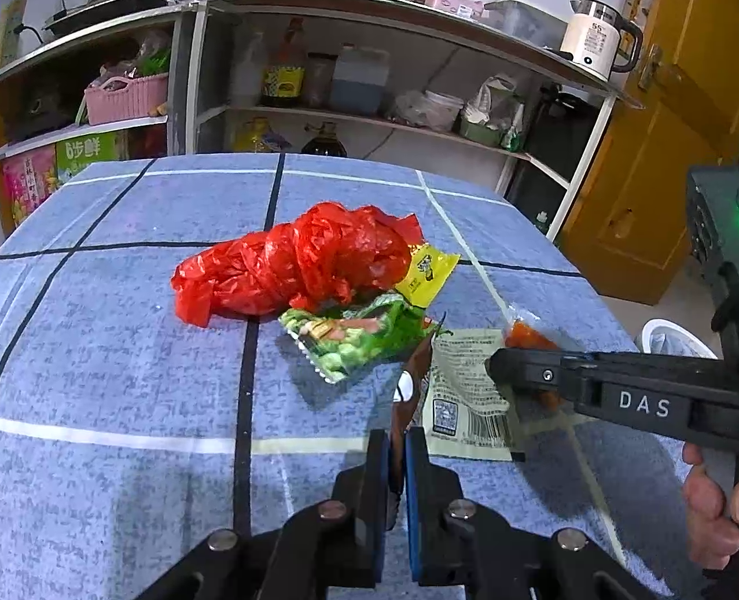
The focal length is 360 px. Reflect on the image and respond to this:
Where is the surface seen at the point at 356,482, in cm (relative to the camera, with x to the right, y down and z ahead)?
(-0.4, 4.9, 8.7)

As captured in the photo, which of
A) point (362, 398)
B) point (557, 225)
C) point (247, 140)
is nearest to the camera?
point (362, 398)

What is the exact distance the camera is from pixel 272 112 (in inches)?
38.56

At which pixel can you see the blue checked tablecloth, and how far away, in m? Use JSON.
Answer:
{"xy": [110, 354], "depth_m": 0.147}

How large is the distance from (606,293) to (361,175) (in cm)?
127.0

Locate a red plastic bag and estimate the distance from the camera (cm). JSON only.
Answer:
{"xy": [296, 267], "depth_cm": 16.0}

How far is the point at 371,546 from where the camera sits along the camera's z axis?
65 millimetres

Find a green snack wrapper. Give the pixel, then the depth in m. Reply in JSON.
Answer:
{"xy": [359, 339], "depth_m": 0.151}

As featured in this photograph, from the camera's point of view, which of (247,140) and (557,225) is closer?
(557,225)

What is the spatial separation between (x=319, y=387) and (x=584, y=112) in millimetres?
1333

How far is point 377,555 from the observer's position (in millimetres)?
64

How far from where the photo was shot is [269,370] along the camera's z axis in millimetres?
163

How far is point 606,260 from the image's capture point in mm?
1116

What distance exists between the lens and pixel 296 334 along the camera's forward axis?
0.151 m

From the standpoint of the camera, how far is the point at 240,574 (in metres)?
0.054

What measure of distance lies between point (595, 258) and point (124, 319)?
1349 mm

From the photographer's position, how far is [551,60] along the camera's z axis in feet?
2.084

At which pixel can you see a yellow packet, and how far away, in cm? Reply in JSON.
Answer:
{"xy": [426, 273], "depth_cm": 23.0}

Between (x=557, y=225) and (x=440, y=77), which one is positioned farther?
(x=440, y=77)

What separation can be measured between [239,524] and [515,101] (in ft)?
4.005

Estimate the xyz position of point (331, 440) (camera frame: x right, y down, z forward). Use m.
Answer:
(-0.016, 0.058, 0.140)
